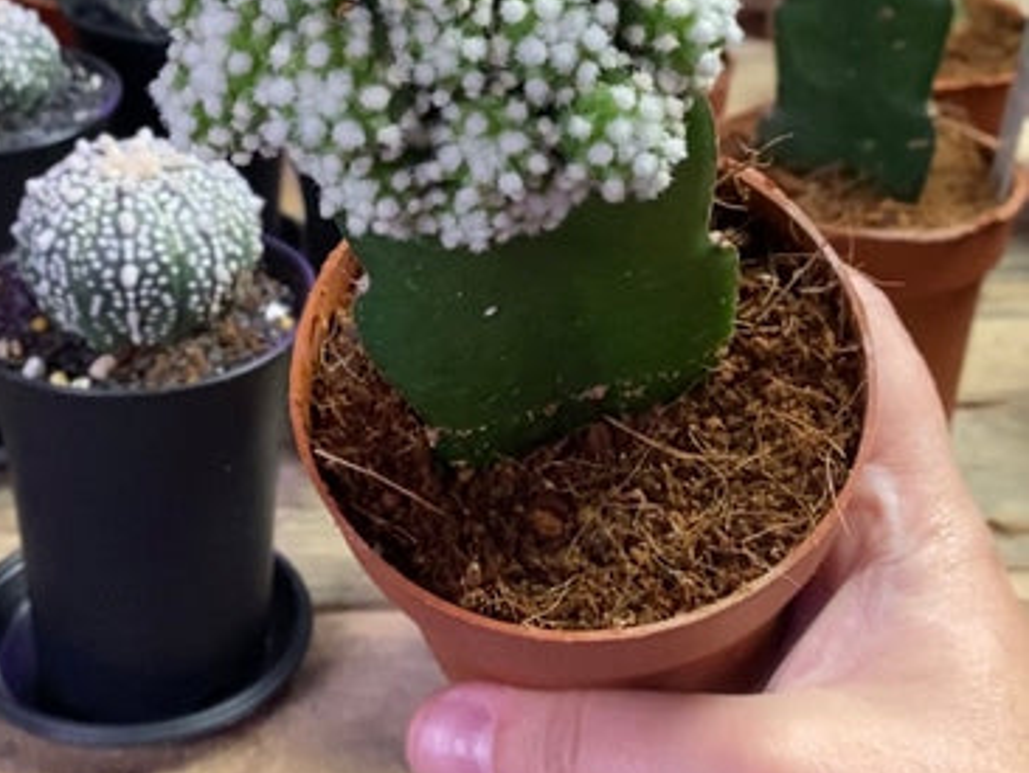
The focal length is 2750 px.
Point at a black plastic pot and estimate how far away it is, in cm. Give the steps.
Location: (147, 527)
Edges: (130, 723), (271, 240)
Span in the image = √((271 - 130)² + (723 - 240)²) = 503 px
Real span ≈ 10.5 cm
Distance = focal length × real span / span in the image = 2750 × 10.5 / 503 = 57.4 cm
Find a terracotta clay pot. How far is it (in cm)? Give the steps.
Location: (589, 650)
Edges: (319, 493), (802, 583)
Span in the image = √((802 - 319)² + (583 - 493)²) = 491 px
Real span ≈ 8.1 cm
Distance = focal length × real span / span in the image = 2750 × 8.1 / 491 = 45.4 cm
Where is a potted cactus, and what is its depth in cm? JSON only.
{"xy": [496, 170], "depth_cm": 41.2}
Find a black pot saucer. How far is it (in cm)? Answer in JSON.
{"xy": [15, 684], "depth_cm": 59.1}
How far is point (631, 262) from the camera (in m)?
0.443
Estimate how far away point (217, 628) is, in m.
0.582
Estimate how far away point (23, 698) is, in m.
0.587
